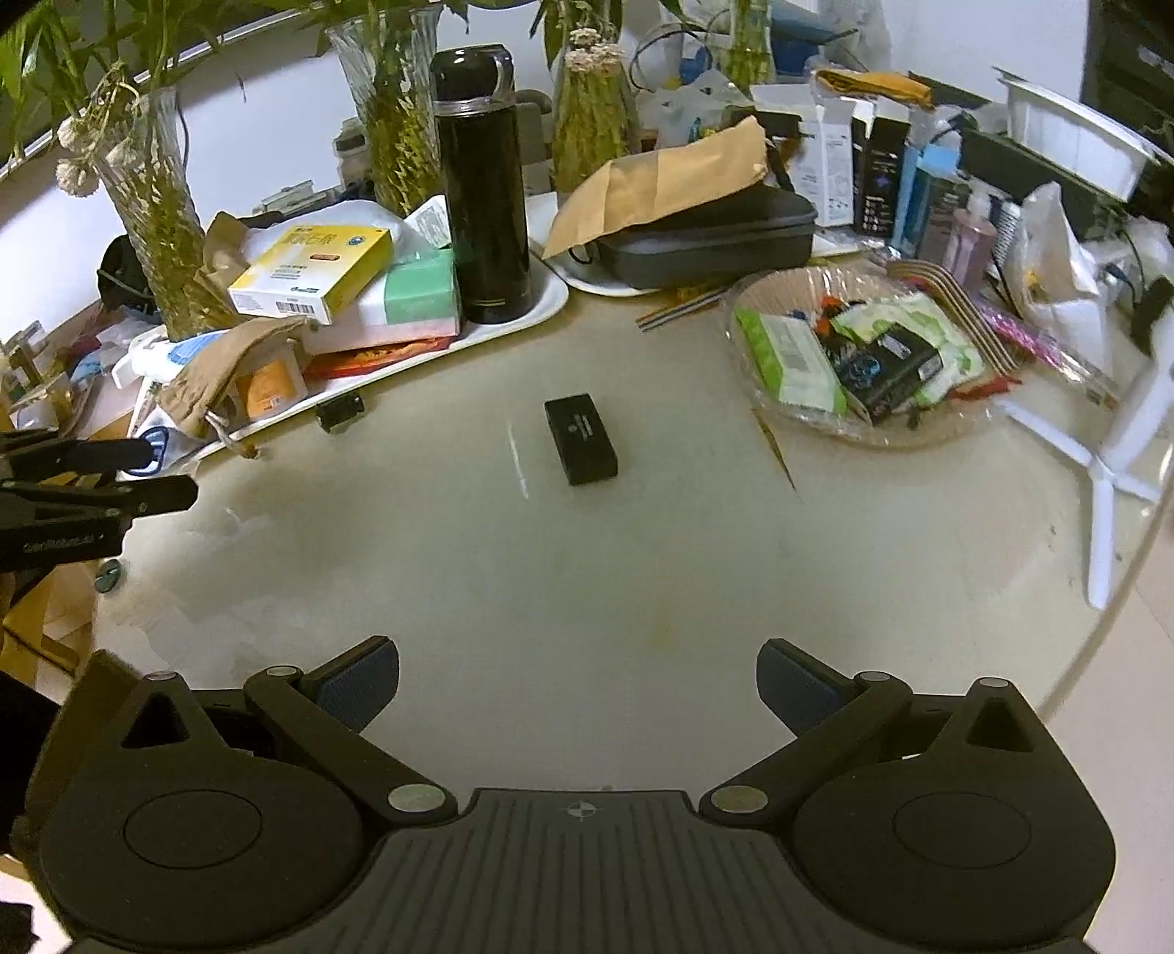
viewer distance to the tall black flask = 36.6 centimeters
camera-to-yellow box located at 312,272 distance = 36.7 centimeters
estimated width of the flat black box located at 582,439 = 3.3 centimeters
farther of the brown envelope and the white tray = The white tray
